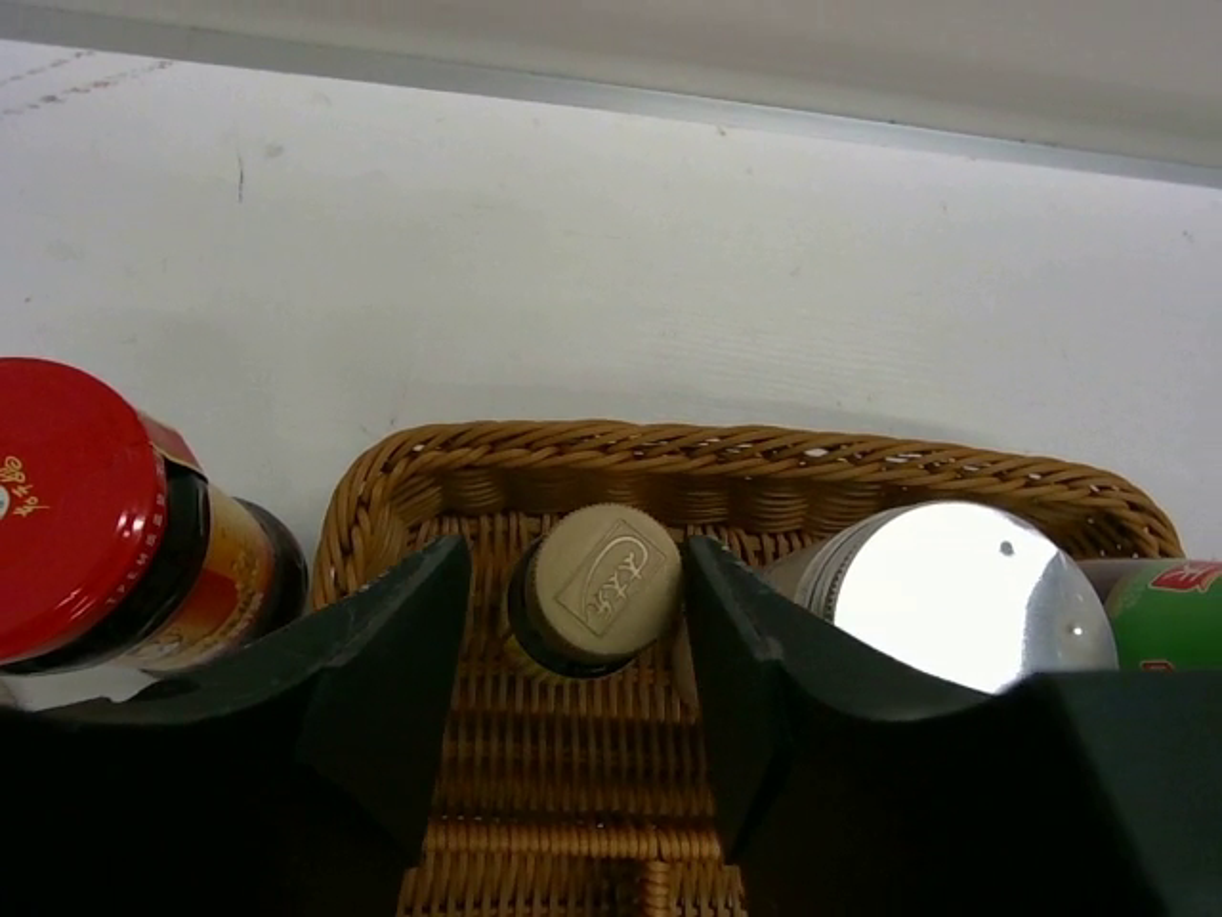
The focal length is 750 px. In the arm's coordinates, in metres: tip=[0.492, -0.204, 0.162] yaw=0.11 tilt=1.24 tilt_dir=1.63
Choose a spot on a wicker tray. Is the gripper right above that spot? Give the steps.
Wicker tray: pixel (527, 774)
Going straight down, the gripper lands at: (573, 551)
Gap right in the picture ≈ 0.000 m
Gap up in the picture ≈ -0.047 m
Picture right, in the arm's axes = (cos(yaw), sin(yaw)) = (cos(0.11), sin(0.11)) = (0.994, 0.110)
Picture up, in the arm's axes = (-sin(yaw), cos(yaw)) = (-0.110, 0.994)
Move = gap right × picture right + gap up × picture up = 0.000 × (0.994, 0.110) + (-0.047) × (-0.110, 0.994) = (0.005, -0.047) m
Target = tip + move = (0.492, -0.204) + (0.005, -0.047) = (0.497, -0.251) m
Length of the move = √(0.005² + (-0.047)²) = 0.047 m
Lined up (within 0.02 m)? 0.047 ≥ 0.02, so no
